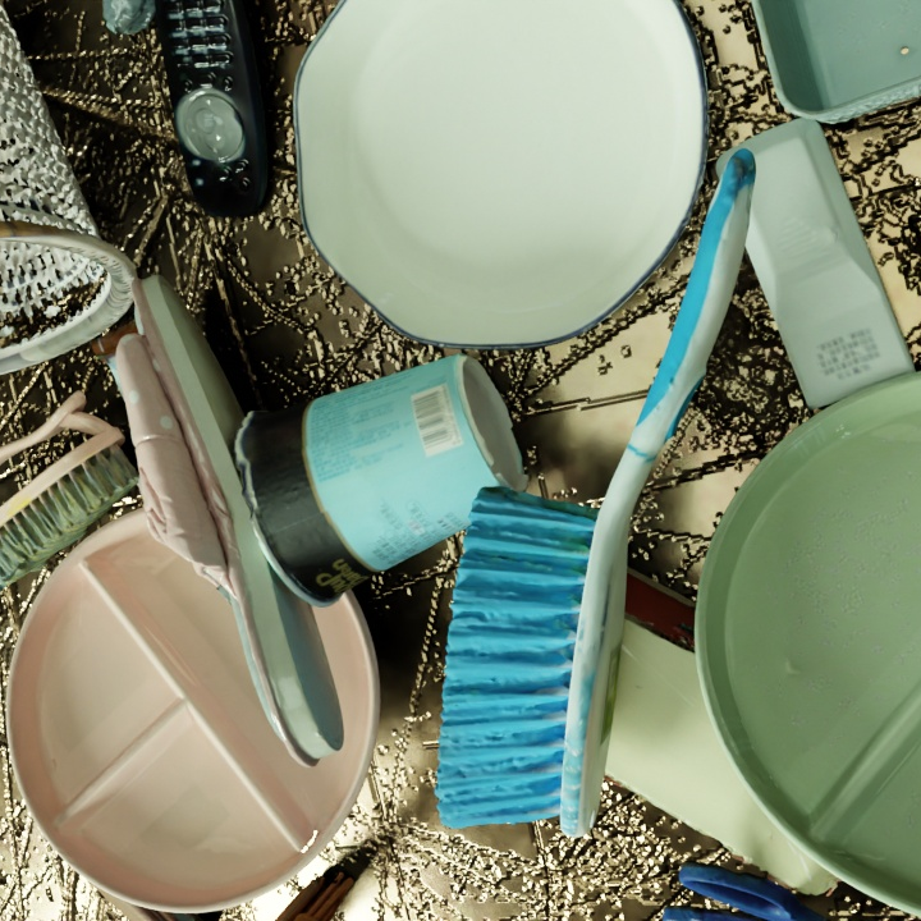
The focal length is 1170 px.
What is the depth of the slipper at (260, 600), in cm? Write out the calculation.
Opposite edges: (134, 282), (307, 765)
Real span across the view ~ 26.9 cm
Apparent span = sqrt((307 - 134)**2 + (765 - 282)**2) = 513 px
Distance from the camera = focal length * real span / apparent span = 1170 * 26.9 / 513 = 61.4 cm
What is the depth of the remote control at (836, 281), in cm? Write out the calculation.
Opposite edges: (762, 134), (862, 388)
Real span across the view ~ 12.3 cm
Apparent span = sqrt((862 - 762)**2 + (388 - 134)**2) = 273 px
Distance from the camera = focal length * real span / apparent span = 1170 * 12.3 / 273 = 52.7 cm
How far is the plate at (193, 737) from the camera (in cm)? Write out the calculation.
Opposite edges: (142, 511), (142, 906)
Real span across the view ~ 22.6 cm
Apparent span = 906 - 511 = 395 px
Distance from the camera = focal length * real span / apparent span = 1170 * 22.6 / 395 = 66.9 cm
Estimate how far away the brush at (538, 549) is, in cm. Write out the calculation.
Opposite edges: (750, 150), (567, 835)
Real span across the view ~ 31.4 cm
Apparent span = sqrt((750 - 567)**2 + (835 - 150)**2) = 709 px
Distance from the camera = focal length * real span / apparent span = 1170 * 31.4 / 709 = 51.8 cm
